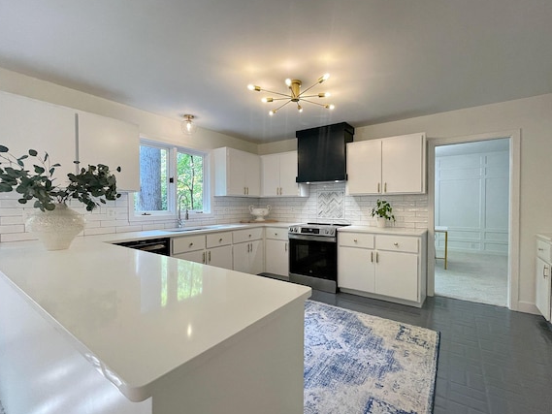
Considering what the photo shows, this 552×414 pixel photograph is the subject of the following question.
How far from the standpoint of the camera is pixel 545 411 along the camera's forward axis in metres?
1.51

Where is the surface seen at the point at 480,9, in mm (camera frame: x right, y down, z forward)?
(1218, -1174, 1569)

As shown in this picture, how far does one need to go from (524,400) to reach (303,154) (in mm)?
3419

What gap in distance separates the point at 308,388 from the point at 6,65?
3.47 metres

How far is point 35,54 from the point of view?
2.10m

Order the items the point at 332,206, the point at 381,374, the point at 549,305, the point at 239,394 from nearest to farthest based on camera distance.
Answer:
the point at 239,394 → the point at 381,374 → the point at 549,305 → the point at 332,206

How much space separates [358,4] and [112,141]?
2488mm

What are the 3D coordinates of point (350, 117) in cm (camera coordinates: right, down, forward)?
(101, -120, 357)

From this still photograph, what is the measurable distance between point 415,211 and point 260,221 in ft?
8.26

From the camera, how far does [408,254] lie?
121 inches

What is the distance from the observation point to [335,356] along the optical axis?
2097mm

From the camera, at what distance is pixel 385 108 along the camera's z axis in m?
3.20

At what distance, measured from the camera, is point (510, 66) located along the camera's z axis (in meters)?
2.22

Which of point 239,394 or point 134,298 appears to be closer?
point 239,394

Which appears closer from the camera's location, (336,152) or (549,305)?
(549,305)

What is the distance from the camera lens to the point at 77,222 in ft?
5.70

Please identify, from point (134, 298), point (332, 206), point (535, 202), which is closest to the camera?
point (134, 298)

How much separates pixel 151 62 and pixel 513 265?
4219mm

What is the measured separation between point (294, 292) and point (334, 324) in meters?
2.01

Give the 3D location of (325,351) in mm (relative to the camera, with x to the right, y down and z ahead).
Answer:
(412, 1199, 2170)

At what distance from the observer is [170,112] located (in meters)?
3.40

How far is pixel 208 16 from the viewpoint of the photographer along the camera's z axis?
1668 mm
